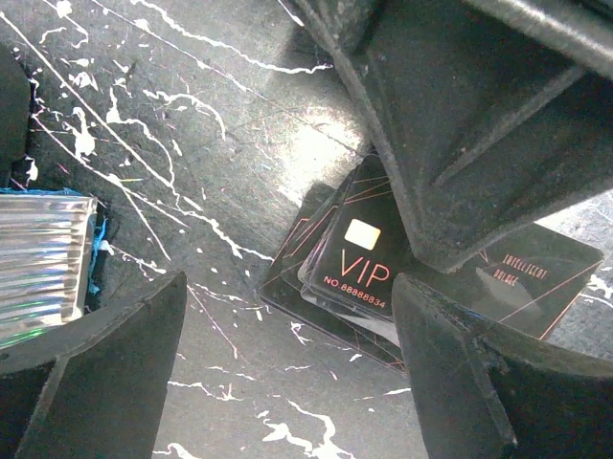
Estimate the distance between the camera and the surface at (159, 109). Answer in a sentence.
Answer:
Relative to the camera, the surface at (159, 109) sits at a depth of 17.2 cm.
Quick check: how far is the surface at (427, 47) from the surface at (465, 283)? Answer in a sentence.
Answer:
The distance separating the surface at (427, 47) and the surface at (465, 283) is roughly 9.6 cm.
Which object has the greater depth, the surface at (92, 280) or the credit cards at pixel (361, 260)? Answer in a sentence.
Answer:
Seen from the camera, of the surface at (92, 280) and the credit cards at pixel (361, 260) the further one is the surface at (92, 280).
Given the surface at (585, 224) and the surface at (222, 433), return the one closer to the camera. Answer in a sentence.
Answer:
Between the surface at (585, 224) and the surface at (222, 433), the one closer to the camera is the surface at (585, 224).
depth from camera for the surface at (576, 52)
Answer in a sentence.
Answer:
Looking through the camera, the surface at (576, 52) is about 6.4 cm away.
